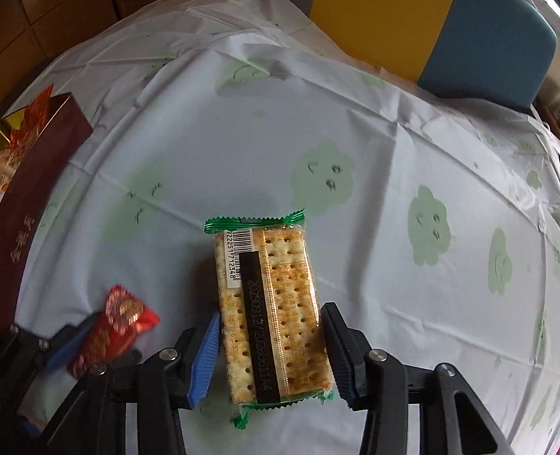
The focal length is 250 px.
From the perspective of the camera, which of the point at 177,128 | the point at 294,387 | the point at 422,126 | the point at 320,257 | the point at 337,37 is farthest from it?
the point at 337,37

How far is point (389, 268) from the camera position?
15.0cm

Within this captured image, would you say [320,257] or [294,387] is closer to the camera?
[294,387]

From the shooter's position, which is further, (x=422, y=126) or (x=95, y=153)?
(x=422, y=126)

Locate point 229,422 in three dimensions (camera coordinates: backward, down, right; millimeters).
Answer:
(-105, 111, -28)

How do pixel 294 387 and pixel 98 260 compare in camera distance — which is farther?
pixel 98 260

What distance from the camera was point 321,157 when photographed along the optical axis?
6.98 inches

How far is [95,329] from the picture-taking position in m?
0.102

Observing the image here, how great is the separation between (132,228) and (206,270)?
6.0 centimetres

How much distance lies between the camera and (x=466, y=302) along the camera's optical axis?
0.475 ft

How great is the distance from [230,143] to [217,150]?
0.011 meters

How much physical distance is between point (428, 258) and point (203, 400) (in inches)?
6.96

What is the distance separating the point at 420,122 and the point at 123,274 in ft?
0.960

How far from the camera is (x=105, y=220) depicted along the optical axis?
0.141 meters

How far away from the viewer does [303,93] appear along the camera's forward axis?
20.0 centimetres

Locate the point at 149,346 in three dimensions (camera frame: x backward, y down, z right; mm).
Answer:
(-117, 69, -77)

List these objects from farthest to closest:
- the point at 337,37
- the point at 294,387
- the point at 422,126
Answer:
the point at 337,37, the point at 422,126, the point at 294,387

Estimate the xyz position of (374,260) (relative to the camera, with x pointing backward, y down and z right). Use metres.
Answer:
(-0.150, 0.021, 0.061)

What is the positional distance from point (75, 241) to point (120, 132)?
0.105m

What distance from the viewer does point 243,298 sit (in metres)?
0.104

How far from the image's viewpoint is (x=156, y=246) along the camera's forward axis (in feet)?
0.460

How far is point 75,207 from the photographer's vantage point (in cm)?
14.7

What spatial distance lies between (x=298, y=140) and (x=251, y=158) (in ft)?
0.132
